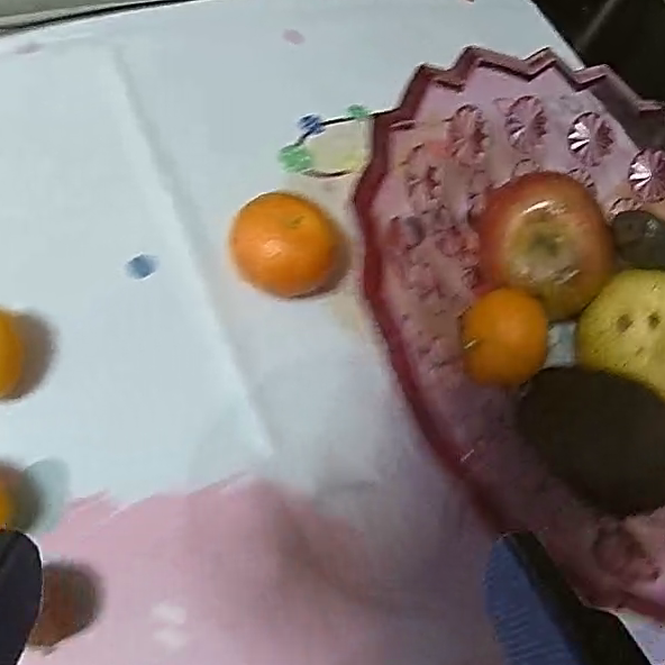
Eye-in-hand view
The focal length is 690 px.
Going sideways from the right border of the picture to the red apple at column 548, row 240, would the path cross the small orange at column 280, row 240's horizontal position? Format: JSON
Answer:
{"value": "no"}
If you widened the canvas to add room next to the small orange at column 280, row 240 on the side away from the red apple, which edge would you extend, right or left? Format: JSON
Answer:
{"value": "left"}
